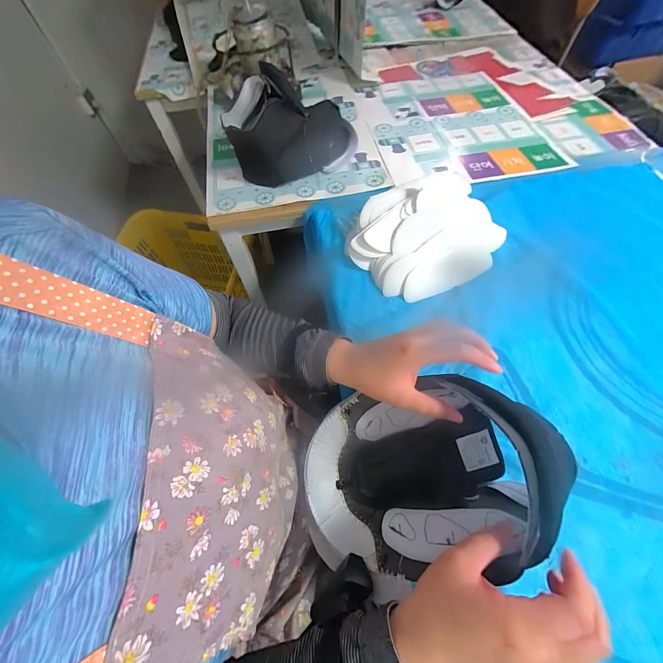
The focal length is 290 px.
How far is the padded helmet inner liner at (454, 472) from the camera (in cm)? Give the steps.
Edges: (303, 474), (577, 474)
Real size ≈ 30.0 cm
Apparent size = 577 − 303 = 274 px
Distance from the camera = focal length × real size / apparent size = 290 × 30.0 / 274 = 31.8 cm
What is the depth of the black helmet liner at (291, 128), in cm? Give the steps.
Edges: (241, 86), (350, 159)
Real size ≈ 25.6 cm
Apparent size = √((350 − 241)² + (159 − 86)²) = 131 px
Distance from the camera = focal length × real size / apparent size = 290 × 25.6 / 131 = 56.7 cm
